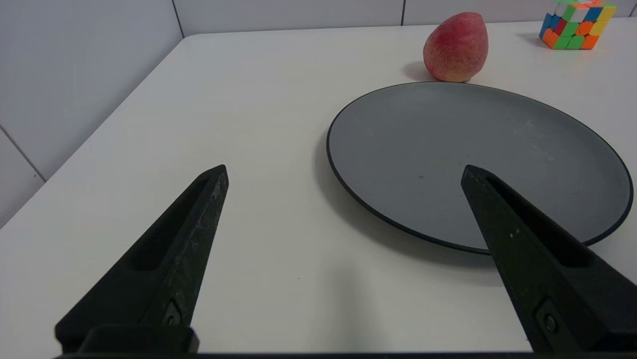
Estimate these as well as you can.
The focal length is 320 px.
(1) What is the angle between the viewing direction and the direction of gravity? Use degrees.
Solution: 48
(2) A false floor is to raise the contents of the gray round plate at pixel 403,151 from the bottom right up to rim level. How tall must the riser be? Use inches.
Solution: 0.7
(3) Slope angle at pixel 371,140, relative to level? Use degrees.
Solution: 11
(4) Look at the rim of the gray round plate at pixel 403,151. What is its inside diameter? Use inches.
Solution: 8.1
